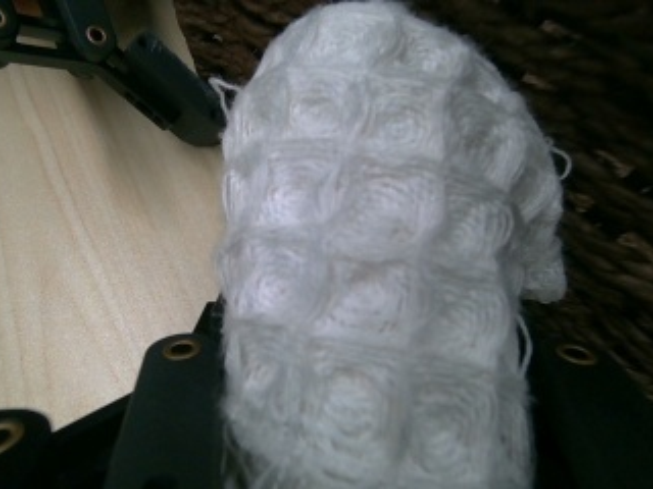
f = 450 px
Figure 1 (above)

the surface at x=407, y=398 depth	5.9 cm.
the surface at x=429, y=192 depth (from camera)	6.6 cm.
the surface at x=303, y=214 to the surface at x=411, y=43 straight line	3.2 cm.
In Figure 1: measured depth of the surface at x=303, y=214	6.7 cm.
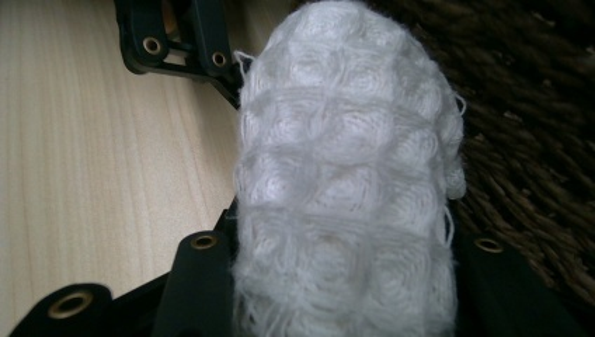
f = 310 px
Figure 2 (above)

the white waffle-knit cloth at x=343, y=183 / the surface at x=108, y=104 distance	14.2 cm.
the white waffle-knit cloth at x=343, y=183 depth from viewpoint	6.4 cm.
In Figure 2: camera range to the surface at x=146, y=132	14.8 cm.
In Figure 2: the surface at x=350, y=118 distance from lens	6.9 cm.
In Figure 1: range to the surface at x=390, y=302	6.2 cm.
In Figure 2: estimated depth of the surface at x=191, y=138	14.8 cm.
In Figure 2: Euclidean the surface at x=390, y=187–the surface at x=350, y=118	1.8 cm.
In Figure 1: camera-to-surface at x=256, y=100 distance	7.4 cm.
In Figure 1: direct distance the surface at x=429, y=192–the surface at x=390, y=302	1.7 cm.
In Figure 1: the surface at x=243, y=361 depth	6.5 cm.
